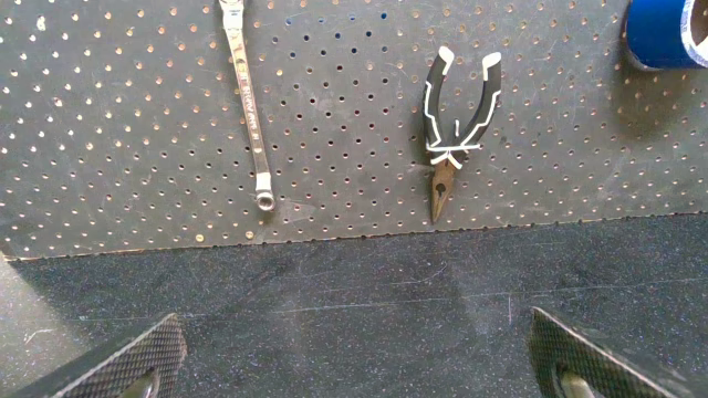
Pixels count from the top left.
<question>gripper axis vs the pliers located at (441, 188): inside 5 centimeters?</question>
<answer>No.</answer>
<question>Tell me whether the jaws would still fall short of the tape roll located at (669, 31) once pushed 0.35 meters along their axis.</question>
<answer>No.</answer>
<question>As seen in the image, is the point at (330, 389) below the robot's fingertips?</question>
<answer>Yes.</answer>
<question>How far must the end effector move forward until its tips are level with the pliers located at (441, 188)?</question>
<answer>25.3 centimeters.</answer>
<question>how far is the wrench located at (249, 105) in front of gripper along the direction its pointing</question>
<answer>23.6 centimeters.</answer>
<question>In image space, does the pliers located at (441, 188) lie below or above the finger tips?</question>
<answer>Above.</answer>
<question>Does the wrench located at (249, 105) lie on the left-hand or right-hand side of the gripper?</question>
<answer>Left.</answer>
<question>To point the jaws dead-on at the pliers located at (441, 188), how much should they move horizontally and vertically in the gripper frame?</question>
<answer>Right: 7.7 centimeters, down: 7.2 centimeters.</answer>
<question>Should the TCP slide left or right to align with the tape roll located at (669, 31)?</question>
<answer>Right.</answer>
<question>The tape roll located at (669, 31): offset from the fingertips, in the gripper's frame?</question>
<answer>Right: 23.1 centimeters, up: 6.8 centimeters, forward: 24.6 centimeters.</answer>
